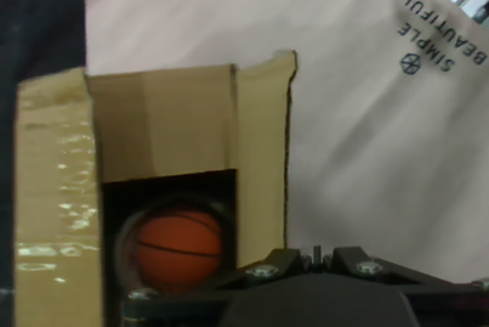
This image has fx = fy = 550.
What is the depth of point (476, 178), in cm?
43.2
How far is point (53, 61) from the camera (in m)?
0.43
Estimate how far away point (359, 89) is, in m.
0.44
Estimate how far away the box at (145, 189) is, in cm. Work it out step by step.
Actual size ≈ 13.6 cm
Edges: (16, 189), (285, 189)
Size in pixels = 285 − 16 = 269 px
Depth = focal length × actual size / size in pixels = 550 × 13.6 / 269 = 27.8 cm
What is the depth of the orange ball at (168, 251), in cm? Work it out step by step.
Actual size ≈ 5.4 cm
Edges: (136, 251), (221, 251)
Size in pixels = 221 − 136 = 85 px
Depth = focal length × actual size / size in pixels = 550 × 5.4 / 85 = 34.9 cm
